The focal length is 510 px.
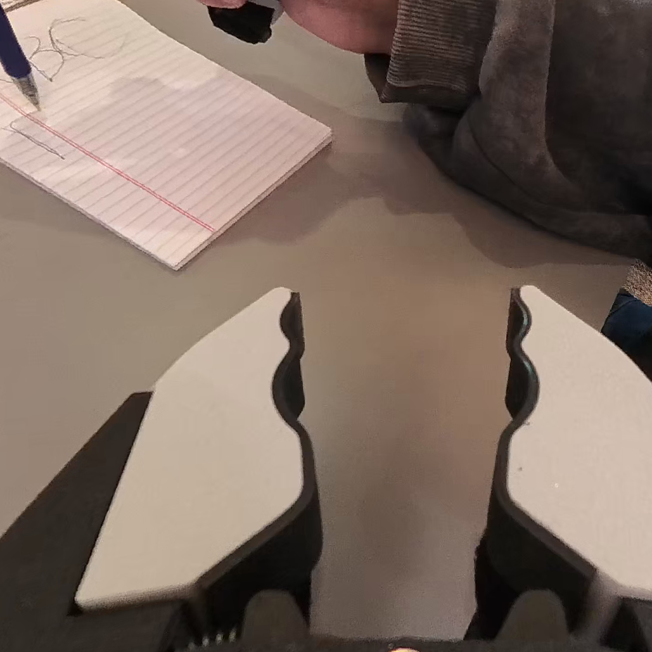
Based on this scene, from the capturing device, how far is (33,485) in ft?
0.641

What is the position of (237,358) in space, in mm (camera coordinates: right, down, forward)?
(-15, 6, 103)

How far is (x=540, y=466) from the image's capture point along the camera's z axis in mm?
72

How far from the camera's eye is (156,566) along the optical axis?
6.8 cm

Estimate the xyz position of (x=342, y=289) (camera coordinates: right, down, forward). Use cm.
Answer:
(1.2, -1.8, 25.0)

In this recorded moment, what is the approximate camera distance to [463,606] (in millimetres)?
181

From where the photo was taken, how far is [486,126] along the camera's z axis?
253 mm

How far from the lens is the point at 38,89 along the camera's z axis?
0.971ft

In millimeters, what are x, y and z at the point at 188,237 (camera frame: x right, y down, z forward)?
(-60, -42, 255)

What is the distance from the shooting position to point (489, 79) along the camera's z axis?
0.782 feet

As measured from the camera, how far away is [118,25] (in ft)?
1.094

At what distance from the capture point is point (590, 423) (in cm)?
7.7
